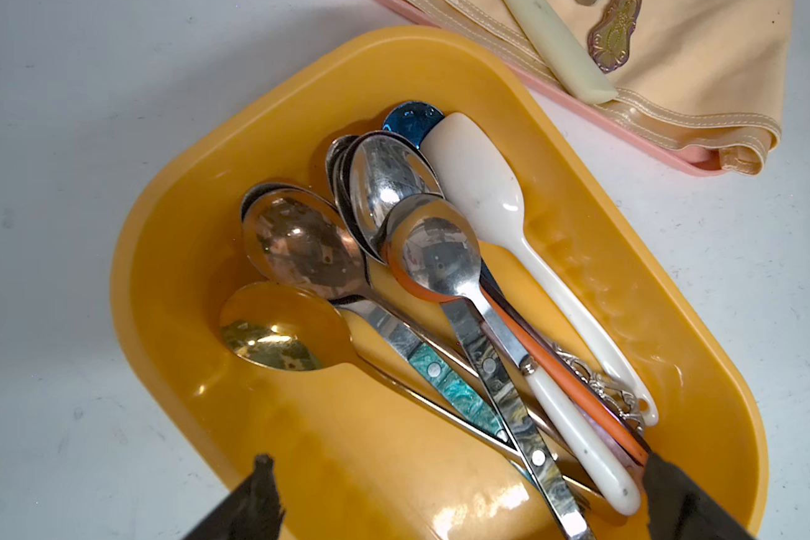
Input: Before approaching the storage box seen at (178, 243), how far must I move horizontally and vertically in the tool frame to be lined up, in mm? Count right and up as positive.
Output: -101, 21
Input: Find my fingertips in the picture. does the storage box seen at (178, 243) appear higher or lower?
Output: higher
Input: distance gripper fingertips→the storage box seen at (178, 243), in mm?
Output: 126
